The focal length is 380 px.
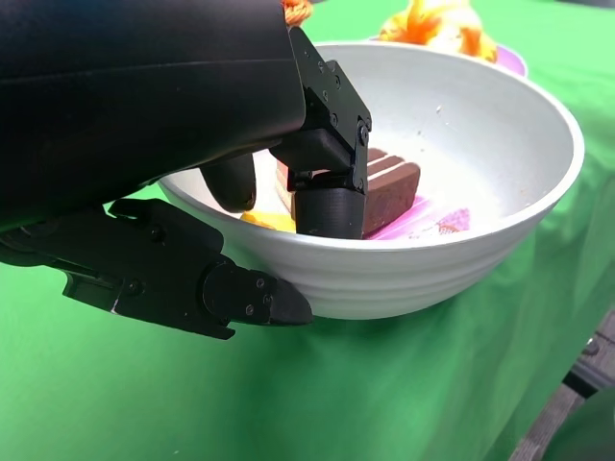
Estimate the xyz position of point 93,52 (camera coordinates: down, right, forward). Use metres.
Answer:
(-0.031, -0.038, 0.064)

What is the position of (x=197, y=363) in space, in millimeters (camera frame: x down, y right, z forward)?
(67, -59, 191)

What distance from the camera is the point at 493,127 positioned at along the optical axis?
0.794 ft

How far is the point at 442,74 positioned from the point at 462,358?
0.189 metres

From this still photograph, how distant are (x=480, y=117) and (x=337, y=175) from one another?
0.149m

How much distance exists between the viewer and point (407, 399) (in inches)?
6.92

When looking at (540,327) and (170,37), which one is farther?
(540,327)

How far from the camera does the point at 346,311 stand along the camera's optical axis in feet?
0.539

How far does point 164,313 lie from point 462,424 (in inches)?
8.28

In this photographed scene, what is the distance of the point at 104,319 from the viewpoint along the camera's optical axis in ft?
0.692

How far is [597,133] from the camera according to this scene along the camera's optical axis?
33.5 centimetres

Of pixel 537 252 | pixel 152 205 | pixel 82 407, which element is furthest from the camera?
pixel 537 252

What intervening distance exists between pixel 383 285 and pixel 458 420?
13.2 cm

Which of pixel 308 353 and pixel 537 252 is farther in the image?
pixel 537 252

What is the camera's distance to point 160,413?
0.569 feet

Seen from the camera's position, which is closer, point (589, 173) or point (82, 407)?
point (82, 407)

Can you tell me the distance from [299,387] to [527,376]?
0.269m

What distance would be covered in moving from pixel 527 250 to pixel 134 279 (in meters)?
0.237

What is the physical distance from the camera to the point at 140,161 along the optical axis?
0.073 m

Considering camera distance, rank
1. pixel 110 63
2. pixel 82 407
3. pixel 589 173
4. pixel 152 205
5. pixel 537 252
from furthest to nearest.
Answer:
pixel 589 173, pixel 537 252, pixel 82 407, pixel 152 205, pixel 110 63

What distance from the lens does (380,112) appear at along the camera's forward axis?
290 millimetres

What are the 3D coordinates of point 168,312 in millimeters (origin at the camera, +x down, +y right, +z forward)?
(22, -40, 102)

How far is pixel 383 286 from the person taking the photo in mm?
146
